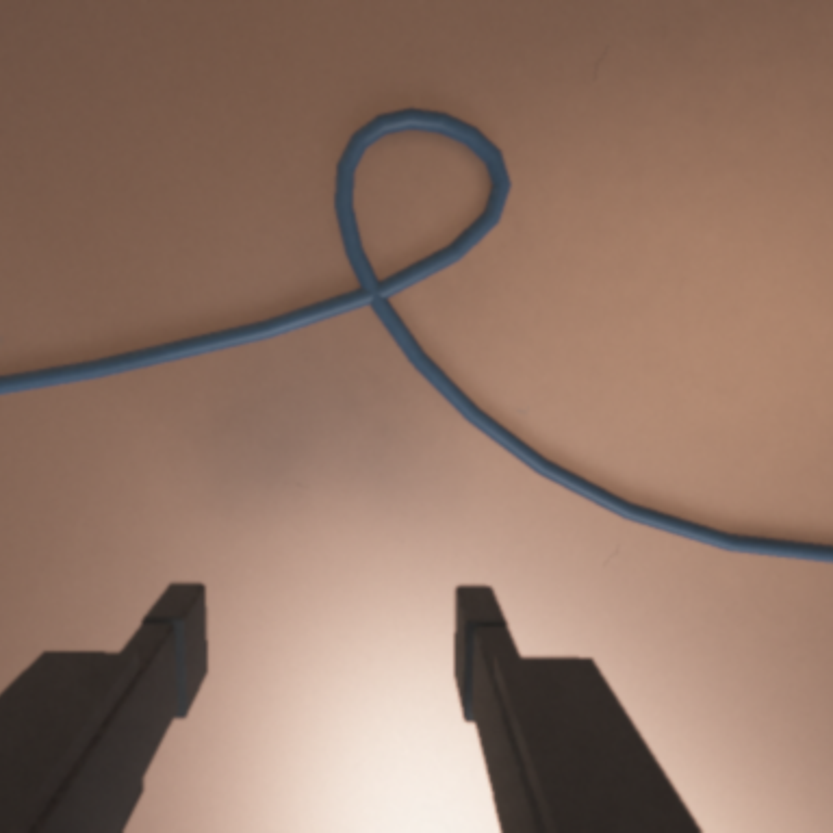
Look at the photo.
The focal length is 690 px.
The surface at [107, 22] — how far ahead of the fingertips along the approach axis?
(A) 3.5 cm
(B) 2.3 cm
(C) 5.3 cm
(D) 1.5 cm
(C)
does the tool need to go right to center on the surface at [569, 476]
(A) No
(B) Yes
(B)
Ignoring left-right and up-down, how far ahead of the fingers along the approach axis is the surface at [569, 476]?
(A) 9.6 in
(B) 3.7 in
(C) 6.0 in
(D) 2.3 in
(D)
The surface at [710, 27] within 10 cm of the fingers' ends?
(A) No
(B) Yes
(A)
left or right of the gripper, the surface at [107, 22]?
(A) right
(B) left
(B)
